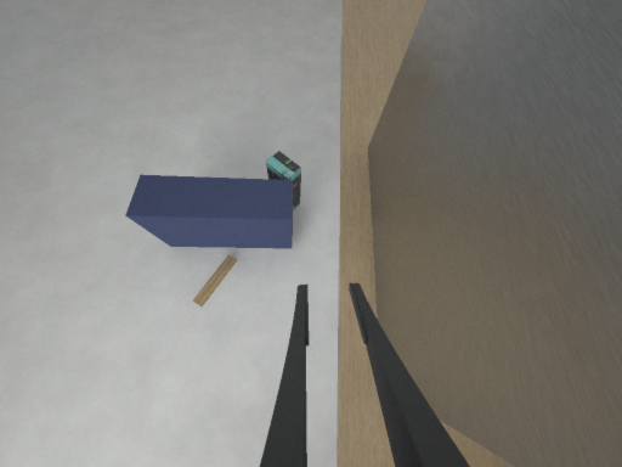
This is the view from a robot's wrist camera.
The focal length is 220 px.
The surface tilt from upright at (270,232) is 0 deg.
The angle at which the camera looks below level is 66 deg.
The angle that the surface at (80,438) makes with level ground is 0 deg.
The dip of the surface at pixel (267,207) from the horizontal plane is 0 deg.
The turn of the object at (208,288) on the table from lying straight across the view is 60 deg.
